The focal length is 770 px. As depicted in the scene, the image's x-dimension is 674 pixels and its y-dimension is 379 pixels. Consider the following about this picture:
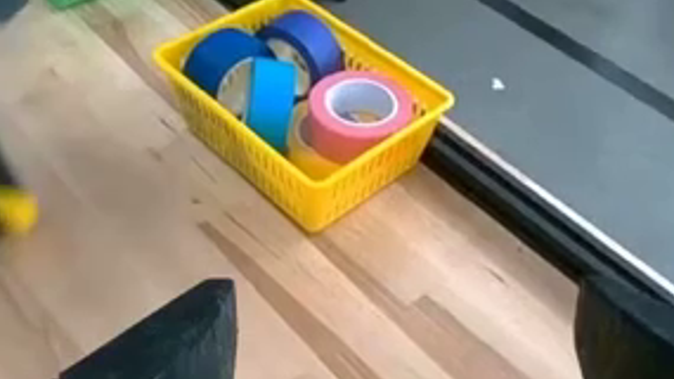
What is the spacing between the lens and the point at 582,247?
42.8 cm

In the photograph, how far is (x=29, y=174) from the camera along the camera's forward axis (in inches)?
18.26

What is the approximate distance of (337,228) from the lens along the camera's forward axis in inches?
17.54

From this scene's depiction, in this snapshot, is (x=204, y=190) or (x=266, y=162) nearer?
(x=266, y=162)

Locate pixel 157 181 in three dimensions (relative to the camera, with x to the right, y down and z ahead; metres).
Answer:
(-0.109, -0.005, 0.466)

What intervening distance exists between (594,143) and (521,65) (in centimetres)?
32.2

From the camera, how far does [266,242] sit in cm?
43.6

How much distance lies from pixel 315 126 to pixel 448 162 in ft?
0.29

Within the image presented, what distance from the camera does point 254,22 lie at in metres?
0.50

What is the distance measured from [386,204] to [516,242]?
79 millimetres

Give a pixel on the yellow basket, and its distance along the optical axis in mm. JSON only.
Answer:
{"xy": [355, 171], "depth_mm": 411}

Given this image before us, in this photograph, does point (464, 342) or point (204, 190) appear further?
point (204, 190)

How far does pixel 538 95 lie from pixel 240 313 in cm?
164.8

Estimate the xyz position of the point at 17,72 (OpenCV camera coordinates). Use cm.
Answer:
(-22.1, -8.1, 53.1)

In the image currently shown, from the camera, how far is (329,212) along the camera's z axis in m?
0.43

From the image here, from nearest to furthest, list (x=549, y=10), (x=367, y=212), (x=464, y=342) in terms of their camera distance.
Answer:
(x=464, y=342)
(x=367, y=212)
(x=549, y=10)

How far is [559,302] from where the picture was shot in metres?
0.42

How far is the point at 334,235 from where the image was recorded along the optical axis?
443 millimetres
